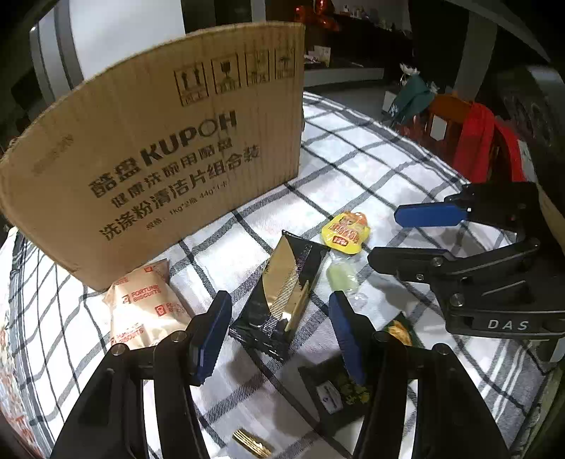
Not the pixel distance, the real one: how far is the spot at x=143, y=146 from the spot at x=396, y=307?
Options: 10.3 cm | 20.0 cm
20.0 cm
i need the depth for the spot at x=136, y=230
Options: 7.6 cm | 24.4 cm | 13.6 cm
13.6 cm
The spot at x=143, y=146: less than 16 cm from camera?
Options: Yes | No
Yes
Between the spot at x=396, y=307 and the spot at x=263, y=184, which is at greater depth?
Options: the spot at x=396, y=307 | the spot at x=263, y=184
the spot at x=263, y=184
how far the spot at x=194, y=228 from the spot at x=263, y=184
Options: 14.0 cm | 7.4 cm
7.4 cm
